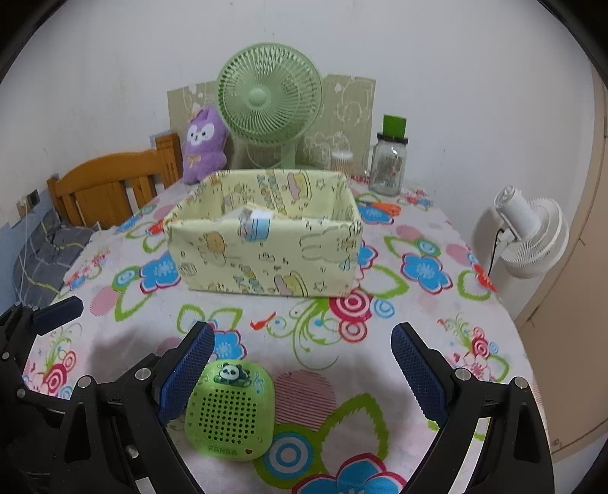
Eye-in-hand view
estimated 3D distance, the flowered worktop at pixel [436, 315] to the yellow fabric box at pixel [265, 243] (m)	0.21
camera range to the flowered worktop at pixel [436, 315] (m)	0.24
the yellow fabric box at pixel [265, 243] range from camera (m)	0.21
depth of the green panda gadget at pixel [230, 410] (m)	0.15
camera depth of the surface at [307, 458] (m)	0.13
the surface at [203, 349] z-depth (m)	0.10
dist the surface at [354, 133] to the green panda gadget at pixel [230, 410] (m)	0.64
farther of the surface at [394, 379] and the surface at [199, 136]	surface at [199, 136]
